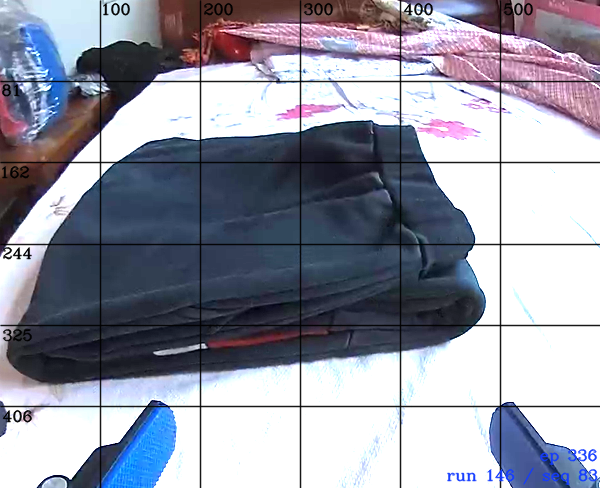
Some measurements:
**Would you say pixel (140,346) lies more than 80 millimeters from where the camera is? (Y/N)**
Y

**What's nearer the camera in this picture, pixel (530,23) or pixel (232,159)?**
pixel (232,159)

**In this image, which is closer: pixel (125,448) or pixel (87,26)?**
pixel (125,448)

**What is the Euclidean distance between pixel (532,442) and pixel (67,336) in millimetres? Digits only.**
223

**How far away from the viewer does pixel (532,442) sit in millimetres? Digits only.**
72

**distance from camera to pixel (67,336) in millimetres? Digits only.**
189

